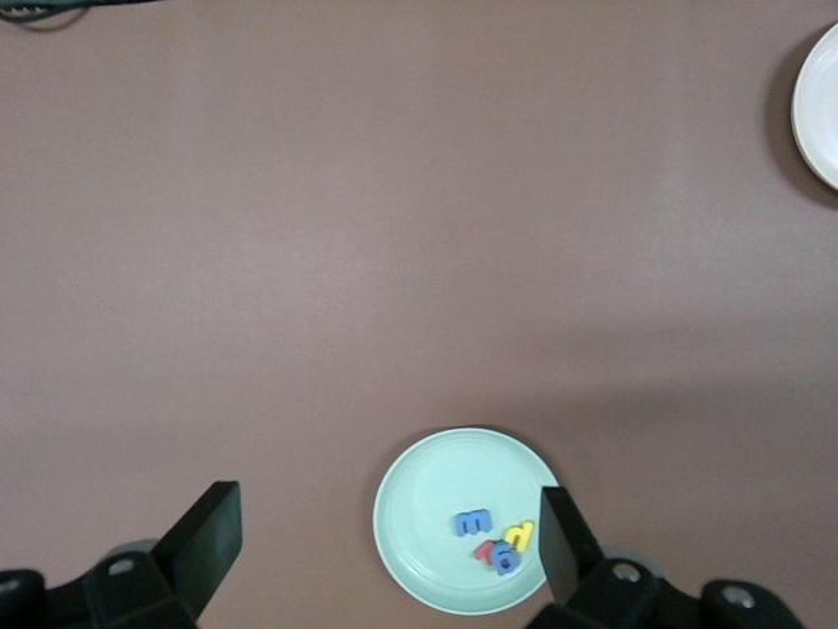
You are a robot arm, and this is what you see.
Prompt: Which direction and how far sideways to align the fingertips with the green plate seen at (461,471)? Use a full sentence.
Response: To line the gripper up with the green plate seen at (461,471), it needs to move 0.051m to the right.

Prompt: For this image, determine the depth of the green plate seen at (461,471). Use a full sentence.
Response: From the viewpoint of this photo, the green plate seen at (461,471) is 0.548m away.

